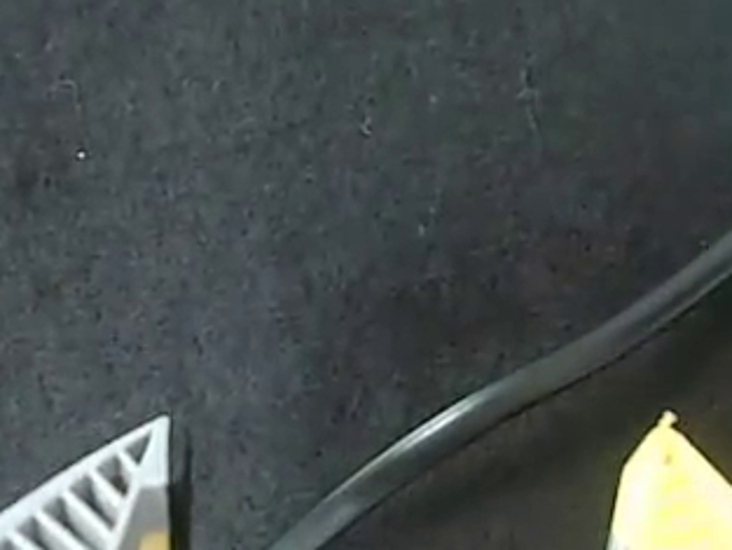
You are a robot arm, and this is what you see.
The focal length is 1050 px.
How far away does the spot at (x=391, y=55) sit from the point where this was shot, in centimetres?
15.5 centimetres or so.
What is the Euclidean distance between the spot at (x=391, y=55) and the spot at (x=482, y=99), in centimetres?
Somewhere around 1.5 centimetres.
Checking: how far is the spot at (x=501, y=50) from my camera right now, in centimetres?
About 15.4 centimetres.
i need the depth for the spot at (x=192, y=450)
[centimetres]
14.7 centimetres or so.
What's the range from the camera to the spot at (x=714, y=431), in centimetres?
The camera is 14.6 centimetres from the spot at (x=714, y=431).
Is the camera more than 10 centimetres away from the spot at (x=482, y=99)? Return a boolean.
true
